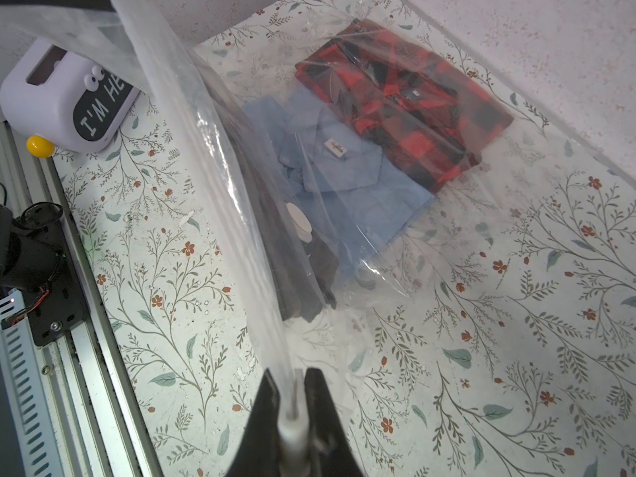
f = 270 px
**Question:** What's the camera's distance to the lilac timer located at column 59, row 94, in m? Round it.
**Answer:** 0.34 m

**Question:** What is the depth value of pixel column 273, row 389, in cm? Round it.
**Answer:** 8 cm

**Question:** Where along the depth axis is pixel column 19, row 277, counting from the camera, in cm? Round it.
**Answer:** 30 cm

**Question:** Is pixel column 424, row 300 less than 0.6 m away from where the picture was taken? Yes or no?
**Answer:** Yes

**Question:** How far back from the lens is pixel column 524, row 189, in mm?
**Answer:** 416 mm

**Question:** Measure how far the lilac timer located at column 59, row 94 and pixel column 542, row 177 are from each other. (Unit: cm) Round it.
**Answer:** 70 cm

